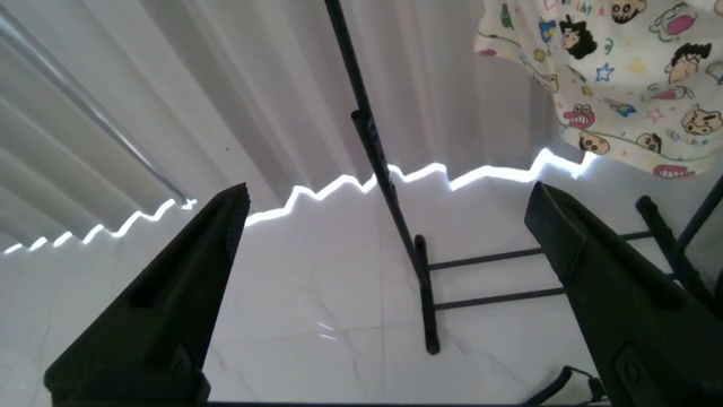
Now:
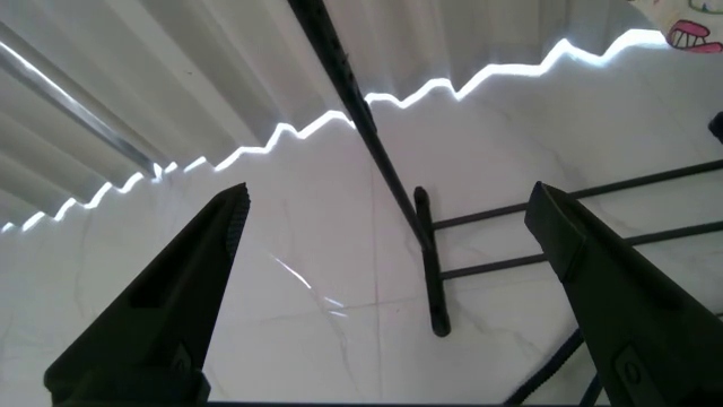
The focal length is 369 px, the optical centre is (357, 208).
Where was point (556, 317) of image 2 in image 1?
[520, 342]
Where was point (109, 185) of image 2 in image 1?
[138, 214]
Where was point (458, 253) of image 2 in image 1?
[448, 290]
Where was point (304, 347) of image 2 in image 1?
[321, 361]
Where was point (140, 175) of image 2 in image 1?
[172, 202]
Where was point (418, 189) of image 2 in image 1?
[418, 236]
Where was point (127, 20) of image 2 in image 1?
[190, 85]
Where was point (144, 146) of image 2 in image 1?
[178, 180]
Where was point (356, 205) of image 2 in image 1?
[365, 245]
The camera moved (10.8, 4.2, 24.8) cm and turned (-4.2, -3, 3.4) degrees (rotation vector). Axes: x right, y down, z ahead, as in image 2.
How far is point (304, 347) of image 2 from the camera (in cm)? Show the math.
Same point in image 1: (321, 361)
Lens distortion: small
Without the rotation = (321, 361) rotated by (4.2, 3, -3.4) degrees = (349, 331)
Shift in x = 349 − 304 = 45 px
Pixels from centre = 349 − 357 = -8 px
Depth = (focal length × move right − pixels from centre × move ahead) / shift = (369 × 10.8 − (-8) × 24.8) / 45 = (3985.2 − (-198.4)) / 45 = 4183.6 / 45 = 93.0 cm
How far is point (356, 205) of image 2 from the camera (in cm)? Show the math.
Same point in image 1: (365, 245)
Lens distortion: small
Without the rotation = (365, 245) rotated by (4.2, 3, -3.4) degrees = (386, 217)
Shift in x = 386 − 356 = 30 px
Pixels from centre = 386 − 357 = 29 px
Depth = (focal length × move right − pixels from centre × move ahead) / shift = (369 × 10.8 − 29 × 24.8) / 30 = (3985.2 − 719.2) / 30 = 3266 / 30 = 108.9 cm
